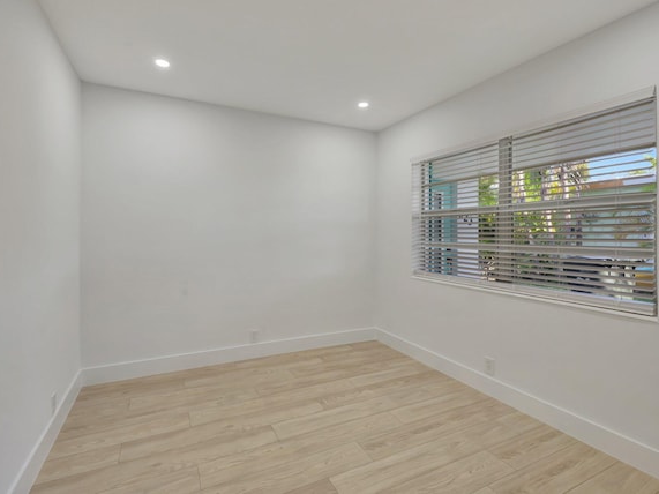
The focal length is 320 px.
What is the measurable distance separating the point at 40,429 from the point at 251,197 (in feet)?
7.79

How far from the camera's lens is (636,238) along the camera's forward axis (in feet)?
6.33

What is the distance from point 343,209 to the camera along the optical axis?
3891 millimetres

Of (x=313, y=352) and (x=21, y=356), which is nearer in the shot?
(x=21, y=356)

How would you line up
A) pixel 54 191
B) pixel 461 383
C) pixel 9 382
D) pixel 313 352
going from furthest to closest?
pixel 313 352 → pixel 461 383 → pixel 54 191 → pixel 9 382

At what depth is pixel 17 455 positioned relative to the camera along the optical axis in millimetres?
1472

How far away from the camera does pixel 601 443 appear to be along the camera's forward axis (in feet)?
6.64

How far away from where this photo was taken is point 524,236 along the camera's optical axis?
2.50m

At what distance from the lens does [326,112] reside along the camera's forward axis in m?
3.41

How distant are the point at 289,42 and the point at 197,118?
1364mm

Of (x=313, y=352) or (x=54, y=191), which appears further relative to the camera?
(x=313, y=352)

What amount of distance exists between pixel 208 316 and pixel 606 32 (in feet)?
12.2

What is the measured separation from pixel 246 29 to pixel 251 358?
2.92 metres

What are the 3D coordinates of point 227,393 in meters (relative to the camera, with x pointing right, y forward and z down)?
(-0.85, 2.63, 1.22)

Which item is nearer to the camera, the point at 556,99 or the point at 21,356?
the point at 21,356

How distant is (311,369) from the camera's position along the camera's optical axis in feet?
10.3

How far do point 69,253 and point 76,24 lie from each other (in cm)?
157

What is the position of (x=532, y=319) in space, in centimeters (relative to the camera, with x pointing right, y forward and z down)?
(148, 240, 53)

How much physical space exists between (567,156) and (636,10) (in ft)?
2.69

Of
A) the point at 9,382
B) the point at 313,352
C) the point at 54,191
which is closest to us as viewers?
the point at 9,382

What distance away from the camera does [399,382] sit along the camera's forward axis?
2.89 m

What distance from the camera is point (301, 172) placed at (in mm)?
3621

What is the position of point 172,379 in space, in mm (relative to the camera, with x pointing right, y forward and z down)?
(-1437, 2860, 1206)
